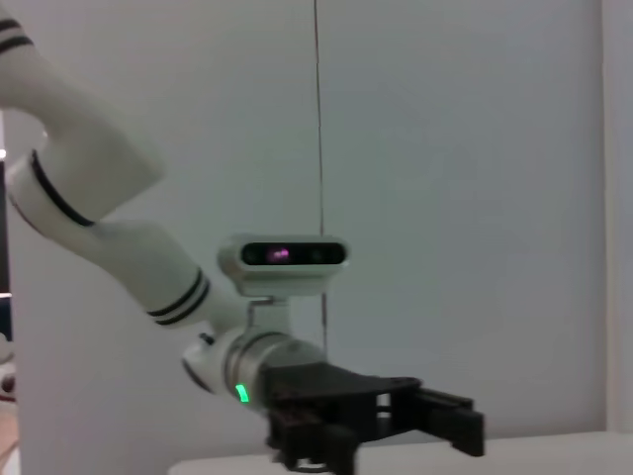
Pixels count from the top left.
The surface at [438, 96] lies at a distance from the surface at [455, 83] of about 1.0 inches.
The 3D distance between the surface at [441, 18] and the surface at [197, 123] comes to 12.3 inches.
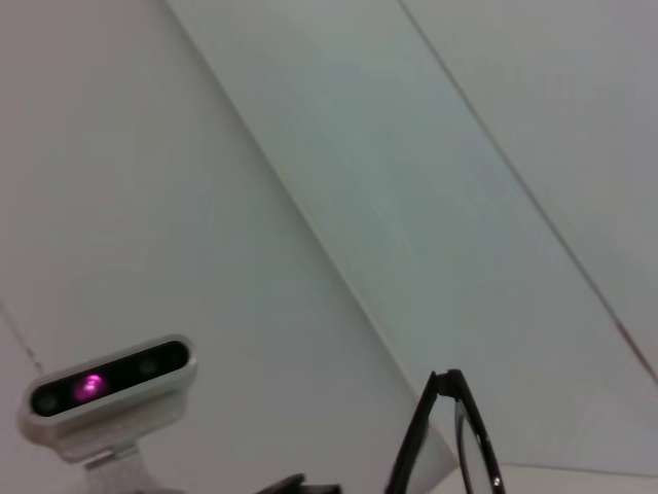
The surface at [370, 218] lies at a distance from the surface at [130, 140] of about 11.9 inches.
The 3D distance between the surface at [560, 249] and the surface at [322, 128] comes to 11.8 inches.
